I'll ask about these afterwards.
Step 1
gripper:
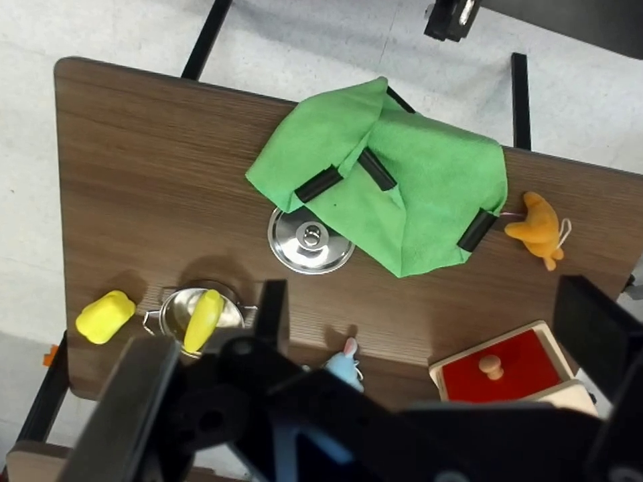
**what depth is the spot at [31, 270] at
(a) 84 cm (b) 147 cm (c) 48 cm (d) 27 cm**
b

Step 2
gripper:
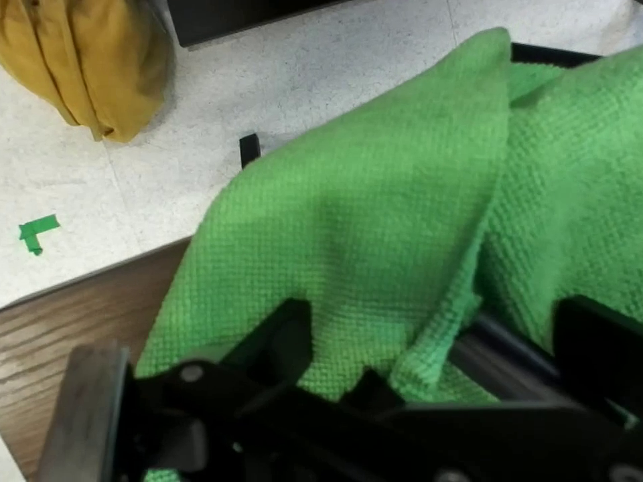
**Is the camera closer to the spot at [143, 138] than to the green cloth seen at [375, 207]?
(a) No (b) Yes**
a

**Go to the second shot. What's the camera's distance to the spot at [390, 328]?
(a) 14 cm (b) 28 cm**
a

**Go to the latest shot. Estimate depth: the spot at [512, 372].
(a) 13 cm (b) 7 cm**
a

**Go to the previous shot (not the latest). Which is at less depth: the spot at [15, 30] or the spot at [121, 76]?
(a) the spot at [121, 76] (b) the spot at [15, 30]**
a

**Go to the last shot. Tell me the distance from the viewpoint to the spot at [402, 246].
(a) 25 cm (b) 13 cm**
b

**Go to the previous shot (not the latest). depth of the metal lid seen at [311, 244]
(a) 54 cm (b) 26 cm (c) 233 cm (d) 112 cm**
a

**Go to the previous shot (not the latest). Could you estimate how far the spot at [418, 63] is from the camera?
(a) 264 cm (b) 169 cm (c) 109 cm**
c

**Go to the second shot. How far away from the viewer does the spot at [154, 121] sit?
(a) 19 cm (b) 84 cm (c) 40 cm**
b

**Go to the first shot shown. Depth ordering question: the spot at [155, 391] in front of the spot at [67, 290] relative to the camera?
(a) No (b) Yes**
b

